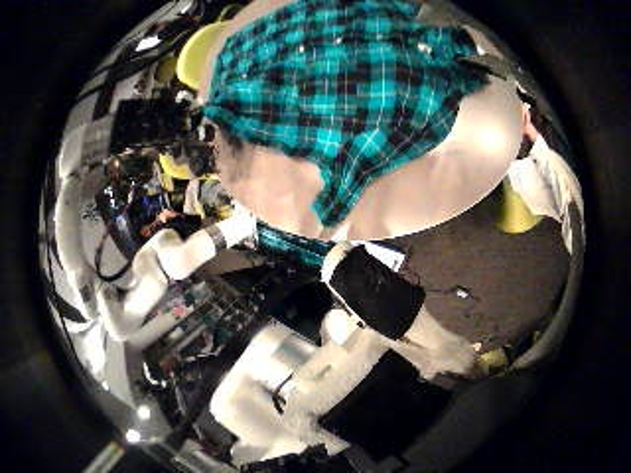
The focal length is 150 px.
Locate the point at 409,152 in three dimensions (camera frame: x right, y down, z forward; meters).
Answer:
(0.137, -0.112, 0.168)

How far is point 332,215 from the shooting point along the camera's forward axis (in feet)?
0.890

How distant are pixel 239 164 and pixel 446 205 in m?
0.469

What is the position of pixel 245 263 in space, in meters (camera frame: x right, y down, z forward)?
(-1.012, 0.468, 2.157)

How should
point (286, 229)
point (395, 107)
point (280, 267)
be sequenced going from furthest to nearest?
point (280, 267)
point (286, 229)
point (395, 107)

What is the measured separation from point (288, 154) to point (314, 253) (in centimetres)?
28.5

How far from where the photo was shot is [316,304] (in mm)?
418

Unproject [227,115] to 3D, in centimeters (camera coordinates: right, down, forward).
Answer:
(-21.1, -29.7, 28.0)

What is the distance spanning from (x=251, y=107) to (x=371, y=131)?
0.873 ft

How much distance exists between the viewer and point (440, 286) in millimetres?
877

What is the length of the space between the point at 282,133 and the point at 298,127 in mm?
37

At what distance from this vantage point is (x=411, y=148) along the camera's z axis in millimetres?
163

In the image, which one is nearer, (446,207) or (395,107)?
(395,107)

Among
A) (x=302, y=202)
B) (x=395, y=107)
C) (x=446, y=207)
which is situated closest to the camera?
(x=395, y=107)

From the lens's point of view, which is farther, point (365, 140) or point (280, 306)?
point (280, 306)

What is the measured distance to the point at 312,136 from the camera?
0.746 ft

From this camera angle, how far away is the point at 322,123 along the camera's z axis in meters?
0.213

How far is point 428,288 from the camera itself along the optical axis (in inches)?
37.00

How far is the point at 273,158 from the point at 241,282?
1.227 feet

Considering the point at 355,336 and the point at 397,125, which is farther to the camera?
the point at 355,336

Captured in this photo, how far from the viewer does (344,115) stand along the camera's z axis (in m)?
0.192

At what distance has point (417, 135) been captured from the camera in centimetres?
14.9

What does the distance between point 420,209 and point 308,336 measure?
13.47 inches
